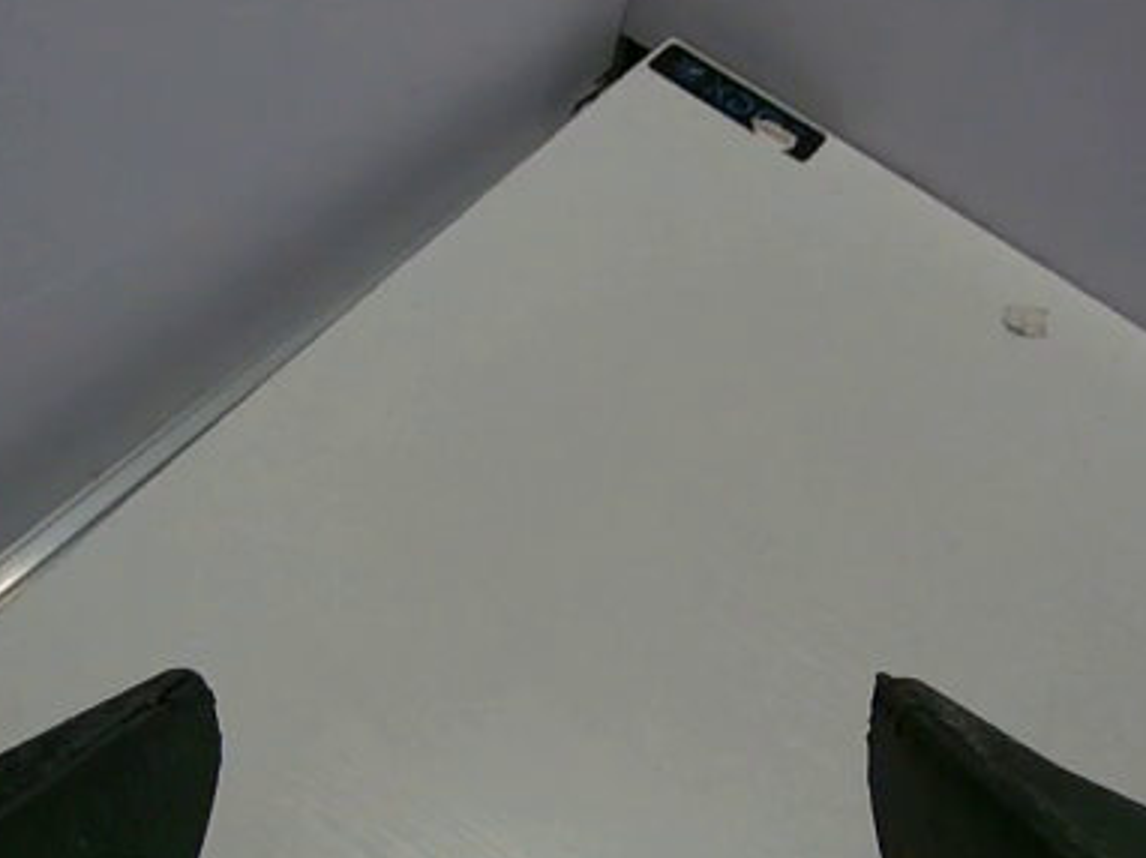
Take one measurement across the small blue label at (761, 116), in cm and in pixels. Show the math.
Real span ≈ 11.4 cm
Endpoints: (658, 52), (818, 152)
Span in the image = √((818 − 658)² + (152 − 52)²) = 189 px
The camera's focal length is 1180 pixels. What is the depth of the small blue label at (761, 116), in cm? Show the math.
Depth = focal length × real span ÷ span in the image = 1180 × 11.4 ÷ 189 = 71.2 cm
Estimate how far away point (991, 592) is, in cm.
54.7
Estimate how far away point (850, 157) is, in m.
0.690
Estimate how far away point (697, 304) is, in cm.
60.1
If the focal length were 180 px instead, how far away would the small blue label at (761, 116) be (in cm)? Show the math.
Depth = focal length × real span ÷ span in the image = 180 × 11.4 ÷ 189 = 10.9 cm
